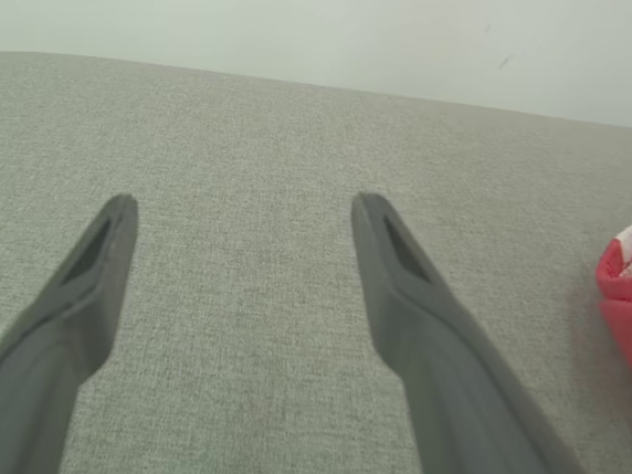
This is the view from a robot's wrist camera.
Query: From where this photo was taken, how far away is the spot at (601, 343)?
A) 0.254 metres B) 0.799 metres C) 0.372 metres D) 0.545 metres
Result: A
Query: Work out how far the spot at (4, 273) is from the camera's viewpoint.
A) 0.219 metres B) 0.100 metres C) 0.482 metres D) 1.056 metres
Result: A
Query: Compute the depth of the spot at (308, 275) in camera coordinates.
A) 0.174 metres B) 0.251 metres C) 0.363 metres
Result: B
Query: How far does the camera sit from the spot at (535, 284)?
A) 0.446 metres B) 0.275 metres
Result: B
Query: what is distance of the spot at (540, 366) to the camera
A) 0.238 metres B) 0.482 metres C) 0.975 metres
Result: A
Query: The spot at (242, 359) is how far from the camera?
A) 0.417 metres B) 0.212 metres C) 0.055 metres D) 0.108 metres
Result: B
